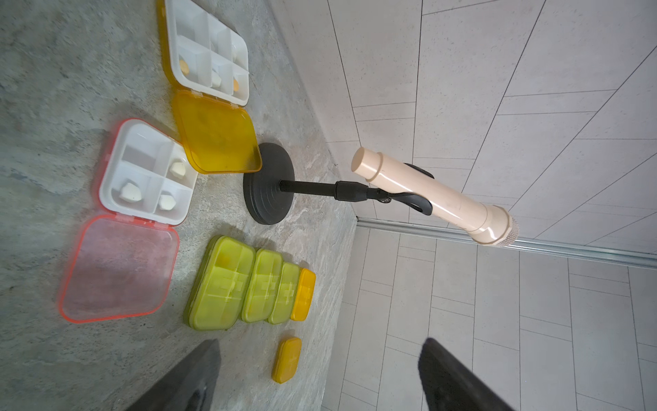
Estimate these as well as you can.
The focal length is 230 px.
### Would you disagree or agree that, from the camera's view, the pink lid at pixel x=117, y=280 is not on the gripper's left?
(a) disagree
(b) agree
a

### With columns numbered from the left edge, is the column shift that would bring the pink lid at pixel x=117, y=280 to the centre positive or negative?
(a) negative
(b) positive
b

